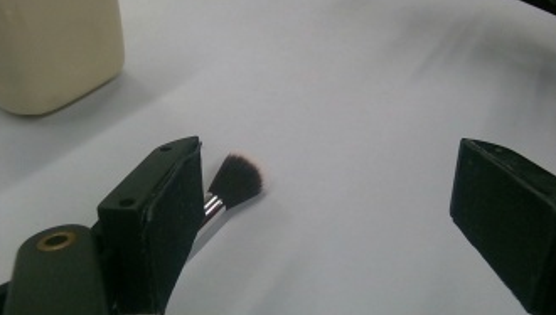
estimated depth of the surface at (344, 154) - 250 millimeters
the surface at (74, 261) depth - 63 millimeters
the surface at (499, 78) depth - 352 millimeters
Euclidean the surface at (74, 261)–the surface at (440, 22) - 439 millimeters
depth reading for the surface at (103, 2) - 206 millimeters
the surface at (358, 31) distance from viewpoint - 362 millimeters
